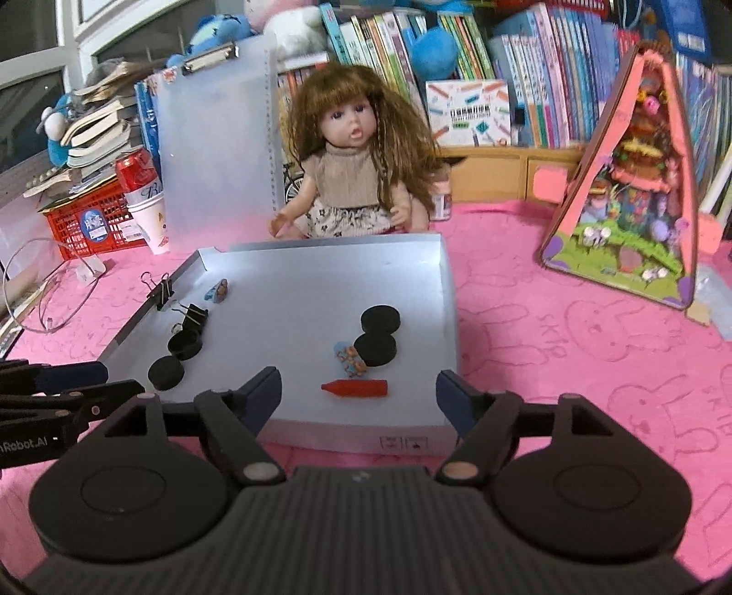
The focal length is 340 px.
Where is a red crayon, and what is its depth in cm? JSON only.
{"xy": [354, 387], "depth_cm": 22.7}
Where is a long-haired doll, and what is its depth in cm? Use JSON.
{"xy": [364, 151], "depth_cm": 39.0}
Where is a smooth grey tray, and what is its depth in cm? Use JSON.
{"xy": [298, 298], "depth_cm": 33.1}
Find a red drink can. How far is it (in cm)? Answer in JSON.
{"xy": [136, 170], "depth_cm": 41.4}
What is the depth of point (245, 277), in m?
0.38
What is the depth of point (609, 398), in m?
0.19
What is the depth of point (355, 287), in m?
0.34
